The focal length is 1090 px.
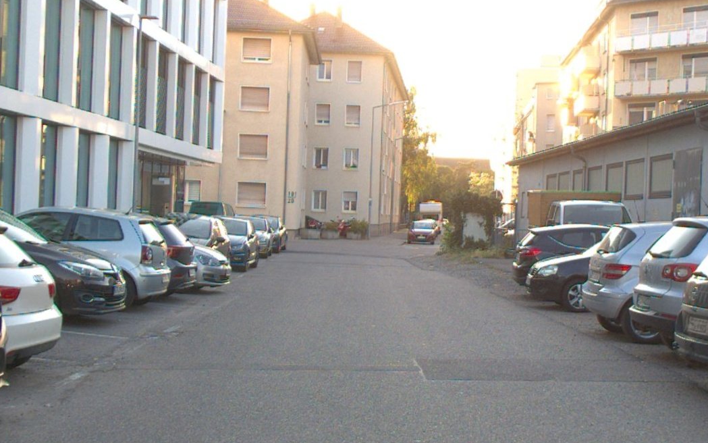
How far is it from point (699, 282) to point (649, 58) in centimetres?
6315

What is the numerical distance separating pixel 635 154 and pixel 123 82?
15.8 m

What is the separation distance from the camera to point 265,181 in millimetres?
65863

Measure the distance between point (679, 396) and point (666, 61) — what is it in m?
62.8

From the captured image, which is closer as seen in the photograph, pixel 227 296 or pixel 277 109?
pixel 227 296

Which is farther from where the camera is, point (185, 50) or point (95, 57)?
point (185, 50)

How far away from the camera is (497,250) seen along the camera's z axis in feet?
135

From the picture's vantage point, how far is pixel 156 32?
120 ft

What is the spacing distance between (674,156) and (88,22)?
1687 cm

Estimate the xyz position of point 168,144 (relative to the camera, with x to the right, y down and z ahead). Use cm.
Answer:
(-657, -262, 3888)

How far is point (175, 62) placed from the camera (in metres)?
39.7

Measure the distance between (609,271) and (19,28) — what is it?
1713cm

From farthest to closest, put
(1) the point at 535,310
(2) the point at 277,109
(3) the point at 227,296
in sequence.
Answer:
(2) the point at 277,109
(3) the point at 227,296
(1) the point at 535,310

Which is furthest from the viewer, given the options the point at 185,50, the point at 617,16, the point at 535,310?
the point at 617,16

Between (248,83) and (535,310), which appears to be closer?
(535,310)

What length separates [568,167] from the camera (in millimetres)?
38053

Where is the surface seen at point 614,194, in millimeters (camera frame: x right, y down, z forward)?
(6475, -650, 26849)

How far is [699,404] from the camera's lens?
916cm

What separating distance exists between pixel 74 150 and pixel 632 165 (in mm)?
15260

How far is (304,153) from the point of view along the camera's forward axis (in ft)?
242

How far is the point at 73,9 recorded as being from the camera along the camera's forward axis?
29058mm

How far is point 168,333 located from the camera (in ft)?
47.7

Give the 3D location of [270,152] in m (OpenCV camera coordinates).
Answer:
(-5.00, -3.96, 65.82)
